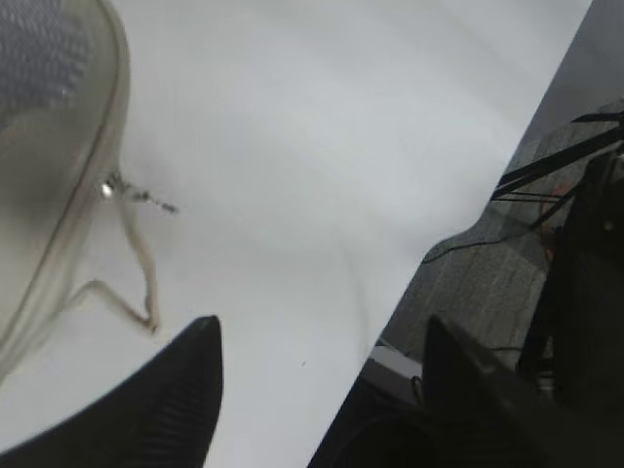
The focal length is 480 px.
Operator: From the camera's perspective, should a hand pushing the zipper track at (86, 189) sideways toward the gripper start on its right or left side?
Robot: Left.
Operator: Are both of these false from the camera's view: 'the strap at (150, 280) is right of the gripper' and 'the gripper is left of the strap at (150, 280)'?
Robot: Yes.
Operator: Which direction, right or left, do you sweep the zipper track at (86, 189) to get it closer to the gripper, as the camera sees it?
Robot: Right.
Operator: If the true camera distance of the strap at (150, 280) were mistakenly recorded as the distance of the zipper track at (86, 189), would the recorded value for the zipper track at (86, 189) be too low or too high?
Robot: Too high.
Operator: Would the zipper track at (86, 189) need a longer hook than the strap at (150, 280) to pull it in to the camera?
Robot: No.
